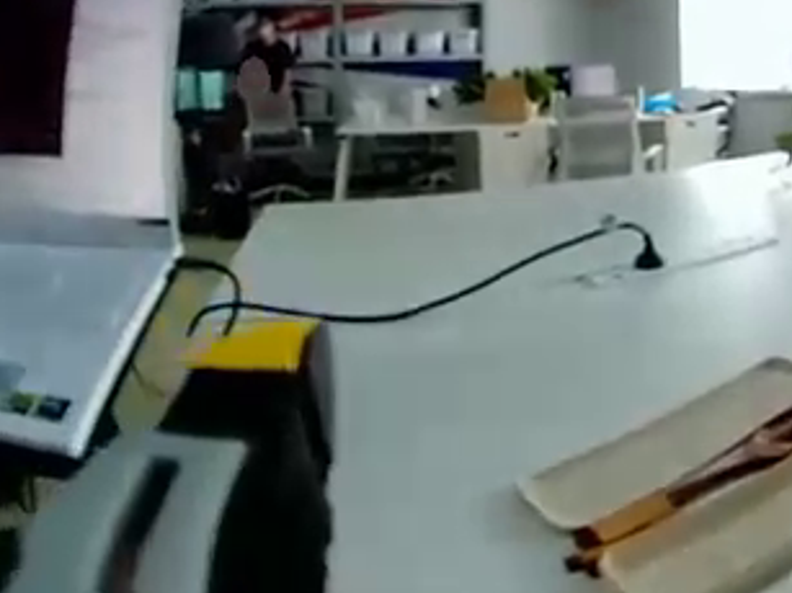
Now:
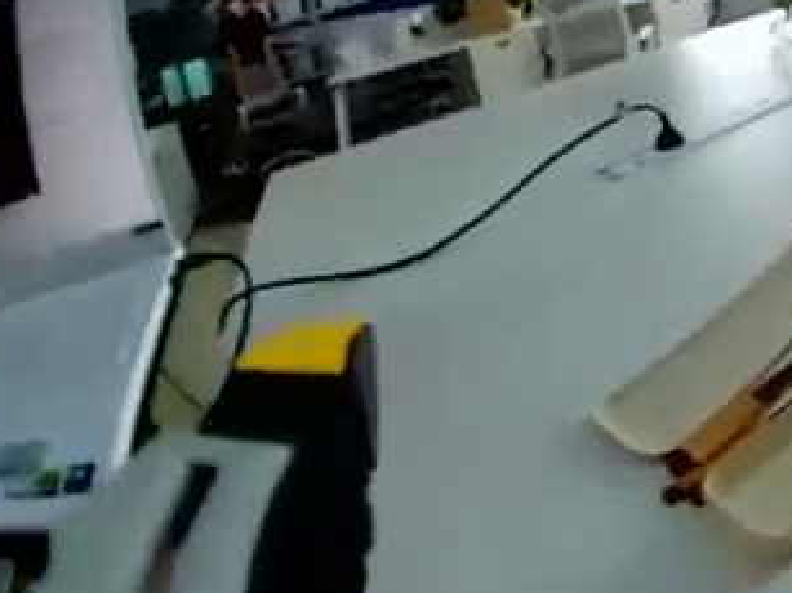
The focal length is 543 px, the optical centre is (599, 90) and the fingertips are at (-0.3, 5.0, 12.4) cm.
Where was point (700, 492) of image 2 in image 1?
[597, 566]
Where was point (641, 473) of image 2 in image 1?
[549, 542]
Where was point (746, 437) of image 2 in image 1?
[649, 530]
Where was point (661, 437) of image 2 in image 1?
[577, 515]
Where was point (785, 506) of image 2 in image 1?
[680, 586]
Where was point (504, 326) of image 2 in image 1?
[458, 395]
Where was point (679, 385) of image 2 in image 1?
[600, 477]
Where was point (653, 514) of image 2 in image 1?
[553, 578]
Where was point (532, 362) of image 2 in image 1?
[475, 431]
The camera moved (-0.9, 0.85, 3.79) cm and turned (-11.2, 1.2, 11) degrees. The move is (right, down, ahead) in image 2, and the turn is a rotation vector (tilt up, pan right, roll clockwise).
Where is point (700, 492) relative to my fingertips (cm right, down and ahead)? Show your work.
Same point in image 1: (597, 566)
Lens distortion: too large to triangulate
Depth ≈ 18.8 cm
Right of the camera ≈ 4.5 cm
Down from the camera ≈ 17.8 cm
Offset = (right, down, depth) − fingertips = (4.5, 17.8, 18.8) − (-0.3, 5.0, 12.4) = (4.8, 12.8, 6.4) cm
Is that point where the fingertips would close? no
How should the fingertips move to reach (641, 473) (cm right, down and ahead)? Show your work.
Same point in image 1: (549, 542)
Lens distortion: too large to triangulate
Depth ≈ 20.7 cm
Right of the camera ≈ 2.0 cm
Down from the camera ≈ 17.9 cm
Offset = (right, down, depth) − fingertips = (2.0, 17.9, 20.7) − (-0.3, 5.0, 12.4) = (2.3, 12.9, 8.3) cm
Is that point where the fingertips would close? no
